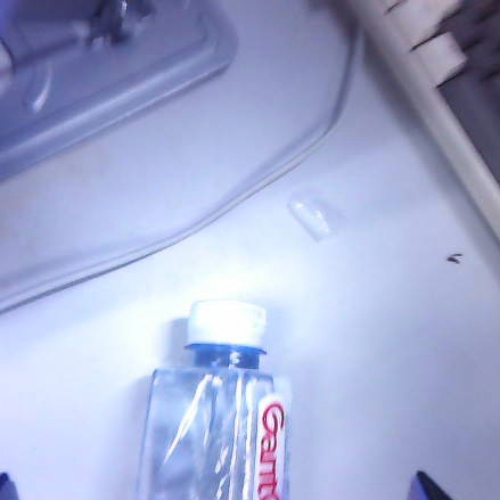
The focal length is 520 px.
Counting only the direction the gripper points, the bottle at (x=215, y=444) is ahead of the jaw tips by 0.058 m.
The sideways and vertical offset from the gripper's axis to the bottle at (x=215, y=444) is 0.008 m left and 0.061 m down.
